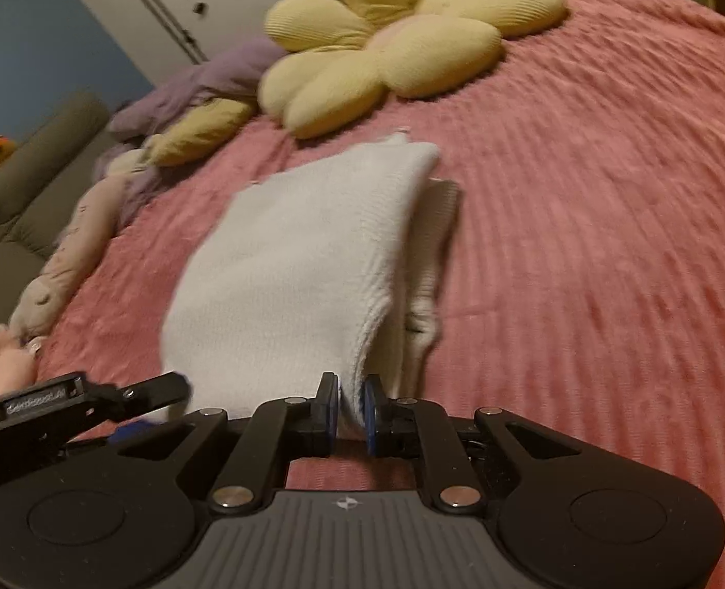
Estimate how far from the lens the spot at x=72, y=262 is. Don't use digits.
Seven hundred eighteen millimetres
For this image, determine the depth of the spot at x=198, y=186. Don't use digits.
Six hundred fifty-four millimetres
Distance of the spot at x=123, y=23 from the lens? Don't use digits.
One thousand six hundred twenty-one millimetres
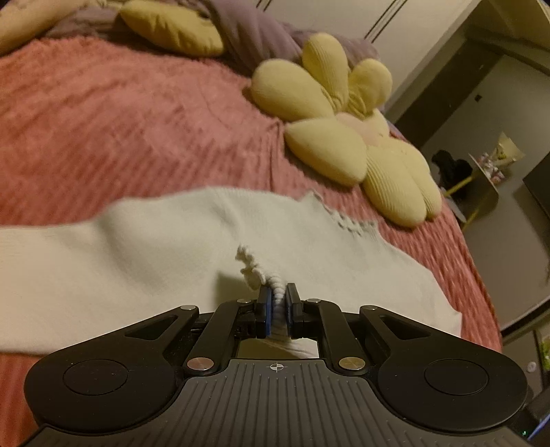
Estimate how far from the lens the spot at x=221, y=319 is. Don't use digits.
Eighty-five millimetres
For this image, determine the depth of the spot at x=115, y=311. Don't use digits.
One hundred thirty-nine millimetres
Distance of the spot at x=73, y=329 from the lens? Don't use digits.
One hundred fourteen millimetres
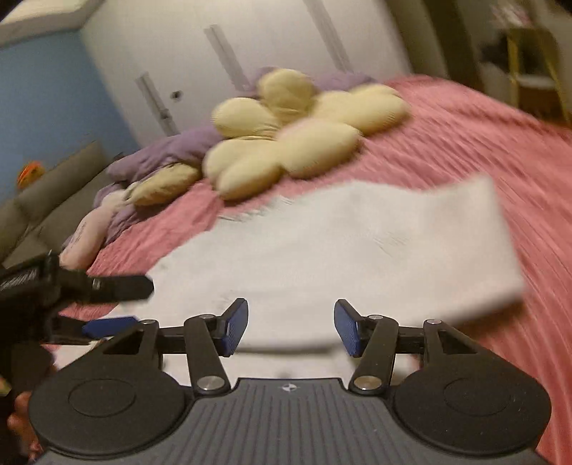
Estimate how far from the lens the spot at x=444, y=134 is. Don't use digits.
Three hundred forty-six millimetres
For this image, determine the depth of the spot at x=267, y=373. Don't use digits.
One hundred eighty-eight millimetres
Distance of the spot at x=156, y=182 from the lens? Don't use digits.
Seven hundred seventy-seven millimetres
